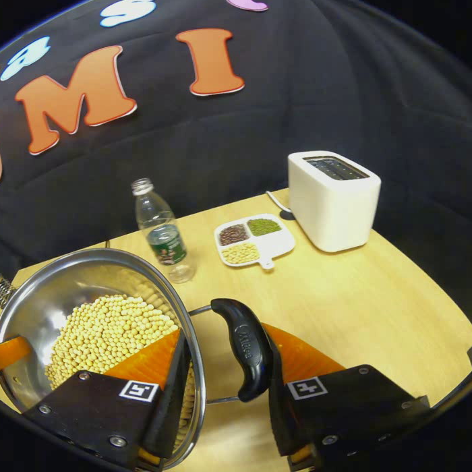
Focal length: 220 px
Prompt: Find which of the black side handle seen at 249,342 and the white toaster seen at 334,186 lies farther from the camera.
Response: I think the white toaster.

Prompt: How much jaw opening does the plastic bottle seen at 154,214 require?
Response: That'd be about 5.3cm.

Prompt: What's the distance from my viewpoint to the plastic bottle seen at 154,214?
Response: 30.4cm from the camera.

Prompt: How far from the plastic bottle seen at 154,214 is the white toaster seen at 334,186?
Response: Somewhere around 27.3cm.

